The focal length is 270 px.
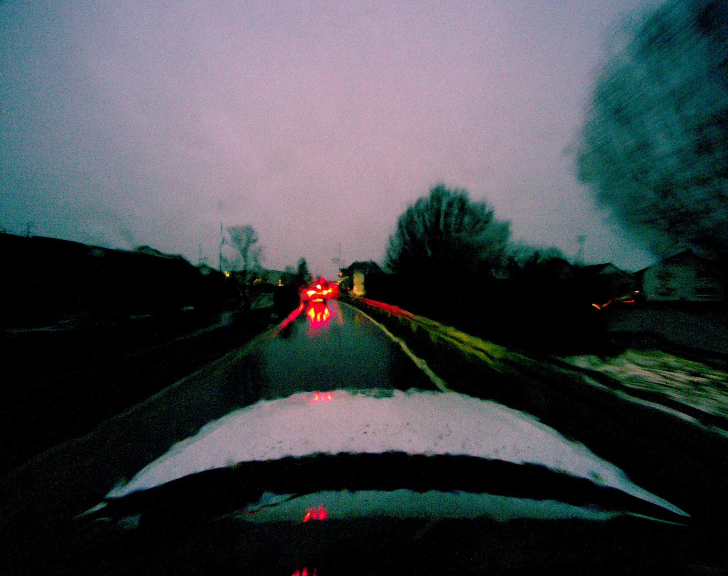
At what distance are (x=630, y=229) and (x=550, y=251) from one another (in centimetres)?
1979

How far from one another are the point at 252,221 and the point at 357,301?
556 inches

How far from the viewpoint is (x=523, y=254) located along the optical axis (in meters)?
22.3

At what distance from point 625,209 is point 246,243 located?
986cm

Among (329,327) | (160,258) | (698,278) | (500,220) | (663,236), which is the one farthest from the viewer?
(329,327)

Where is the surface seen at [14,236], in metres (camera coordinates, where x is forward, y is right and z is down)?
(9.52, -12.39, -1.73)

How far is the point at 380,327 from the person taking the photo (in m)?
10.5

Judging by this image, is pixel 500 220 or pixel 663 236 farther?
pixel 500 220

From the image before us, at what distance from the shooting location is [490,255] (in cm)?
1306

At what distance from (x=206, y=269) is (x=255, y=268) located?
2109cm

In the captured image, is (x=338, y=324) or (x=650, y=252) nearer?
(x=650, y=252)

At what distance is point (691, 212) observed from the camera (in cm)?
343

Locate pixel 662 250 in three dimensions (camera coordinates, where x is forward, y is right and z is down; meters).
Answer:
(3.89, 4.18, -0.50)

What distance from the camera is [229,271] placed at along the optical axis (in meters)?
9.17

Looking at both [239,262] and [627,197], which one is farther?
[239,262]

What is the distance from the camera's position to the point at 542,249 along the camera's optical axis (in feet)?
67.9

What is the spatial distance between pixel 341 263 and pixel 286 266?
57.5 feet

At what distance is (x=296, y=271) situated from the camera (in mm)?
25814

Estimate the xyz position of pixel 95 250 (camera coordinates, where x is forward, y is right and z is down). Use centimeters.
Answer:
(1285, -1292, -168)

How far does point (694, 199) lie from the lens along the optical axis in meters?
3.54

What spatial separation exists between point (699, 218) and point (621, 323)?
56.6ft

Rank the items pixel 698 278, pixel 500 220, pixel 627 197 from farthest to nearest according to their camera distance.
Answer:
pixel 500 220 → pixel 698 278 → pixel 627 197

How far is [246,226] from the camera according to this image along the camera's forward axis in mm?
9812
